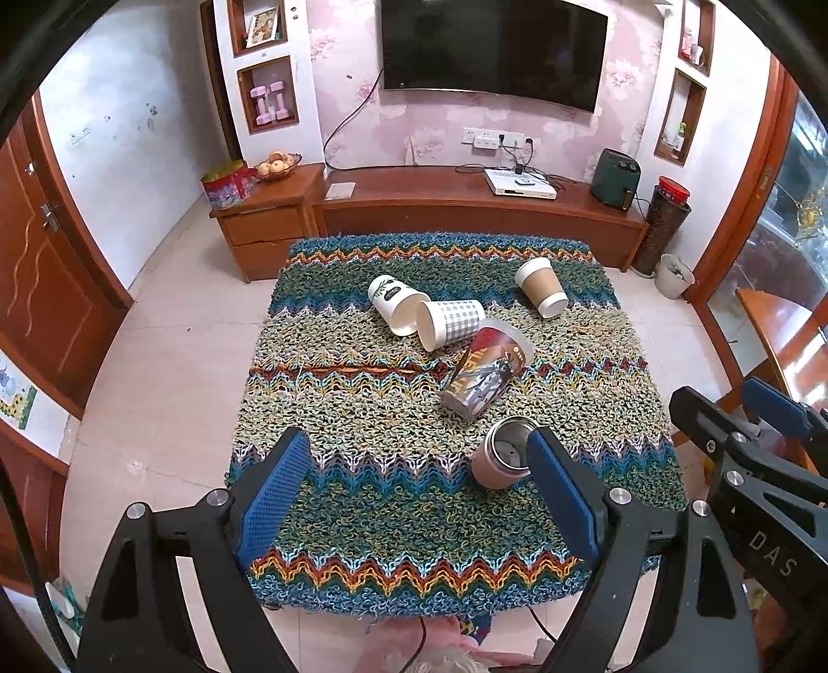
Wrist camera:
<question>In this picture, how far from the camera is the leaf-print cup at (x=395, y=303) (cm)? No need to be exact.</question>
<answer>43 cm</answer>
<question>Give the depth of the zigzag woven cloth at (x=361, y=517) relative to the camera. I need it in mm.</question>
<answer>331 mm</answer>
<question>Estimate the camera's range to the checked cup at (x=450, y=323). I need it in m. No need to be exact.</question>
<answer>0.42 m</answer>
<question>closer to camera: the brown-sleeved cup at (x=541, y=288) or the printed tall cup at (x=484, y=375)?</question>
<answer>the printed tall cup</answer>
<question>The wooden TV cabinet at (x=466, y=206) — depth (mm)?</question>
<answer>1313 mm</answer>
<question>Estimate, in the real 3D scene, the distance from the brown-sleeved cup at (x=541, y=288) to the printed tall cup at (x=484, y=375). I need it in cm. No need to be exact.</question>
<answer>20 cm</answer>
